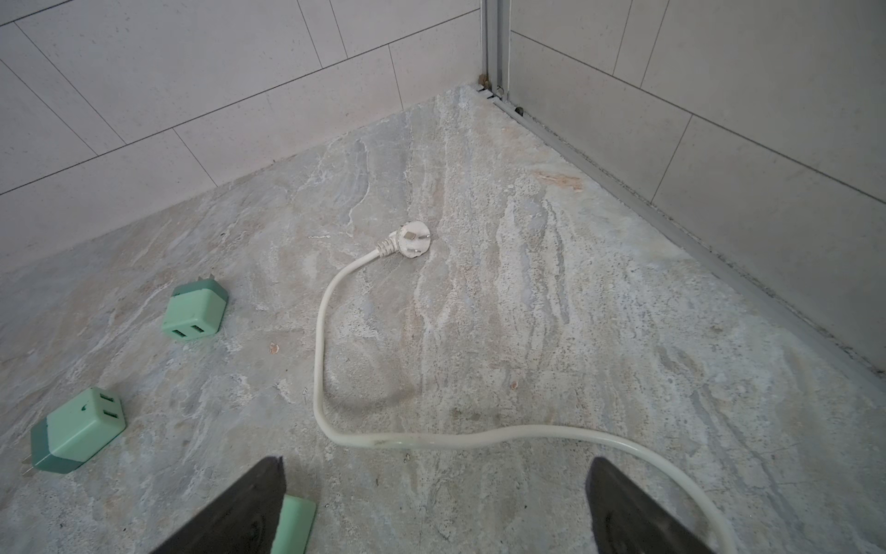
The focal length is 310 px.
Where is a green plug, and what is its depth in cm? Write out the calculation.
Location: (195, 310)
Endpoints: (170, 299), (222, 316)
Size in the image = √((222 − 170)² + (316 − 299)²) = 55 px
Real size ≈ 4.8 cm
Depth = focal length × real size ÷ size in the image = 310 × 4.8 ÷ 55 = 27.1 cm
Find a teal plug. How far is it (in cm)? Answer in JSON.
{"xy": [75, 431], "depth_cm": 23.1}
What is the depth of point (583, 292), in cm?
24.6
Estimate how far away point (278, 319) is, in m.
0.290
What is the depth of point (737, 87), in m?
0.239
